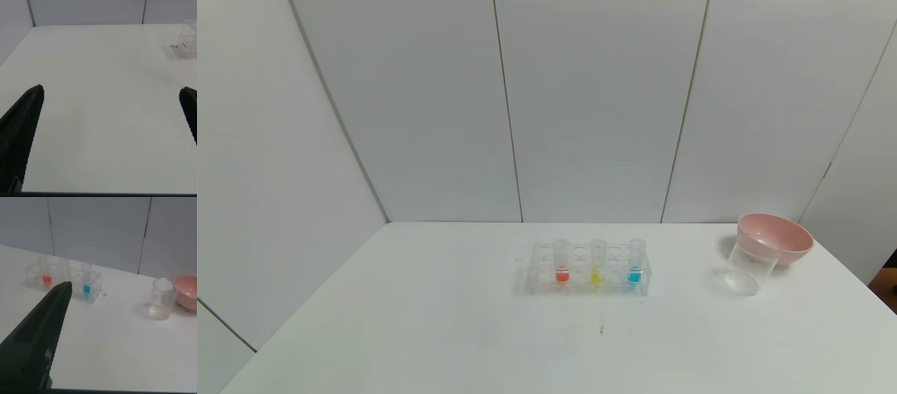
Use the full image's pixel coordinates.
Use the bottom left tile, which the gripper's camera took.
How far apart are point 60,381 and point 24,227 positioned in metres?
0.710

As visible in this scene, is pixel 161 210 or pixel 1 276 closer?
pixel 161 210

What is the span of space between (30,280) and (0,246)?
1.323 ft

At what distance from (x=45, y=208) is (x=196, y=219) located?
1.889 ft

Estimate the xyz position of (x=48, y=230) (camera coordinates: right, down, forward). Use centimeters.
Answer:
(-21.1, -27.9, 80.1)

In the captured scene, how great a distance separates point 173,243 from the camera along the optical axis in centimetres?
61.8

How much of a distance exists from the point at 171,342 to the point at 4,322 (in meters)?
0.466

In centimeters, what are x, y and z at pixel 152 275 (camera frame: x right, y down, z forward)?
(23.0, -8.2, 72.6)

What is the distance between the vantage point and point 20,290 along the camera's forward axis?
65.8 centimetres

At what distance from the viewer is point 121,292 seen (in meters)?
0.638

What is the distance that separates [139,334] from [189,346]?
0.137 meters

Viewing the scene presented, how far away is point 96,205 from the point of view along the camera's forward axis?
65.7 cm

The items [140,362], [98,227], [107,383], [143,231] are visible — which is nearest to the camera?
[107,383]

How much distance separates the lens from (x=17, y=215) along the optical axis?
82.0cm

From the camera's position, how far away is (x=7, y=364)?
0.069 metres

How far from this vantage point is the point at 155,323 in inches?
20.16

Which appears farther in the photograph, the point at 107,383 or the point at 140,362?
the point at 140,362

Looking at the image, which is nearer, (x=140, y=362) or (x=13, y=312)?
(x=140, y=362)

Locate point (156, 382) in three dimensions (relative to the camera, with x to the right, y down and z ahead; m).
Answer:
(0.125, 0.189, 0.368)

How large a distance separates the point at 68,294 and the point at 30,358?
0.052 metres

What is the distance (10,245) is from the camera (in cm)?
94.1

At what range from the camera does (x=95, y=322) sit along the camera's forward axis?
52.0 cm

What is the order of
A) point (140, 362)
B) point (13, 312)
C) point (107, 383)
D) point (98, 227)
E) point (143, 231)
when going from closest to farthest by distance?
point (107, 383) < point (140, 362) < point (13, 312) < point (143, 231) < point (98, 227)
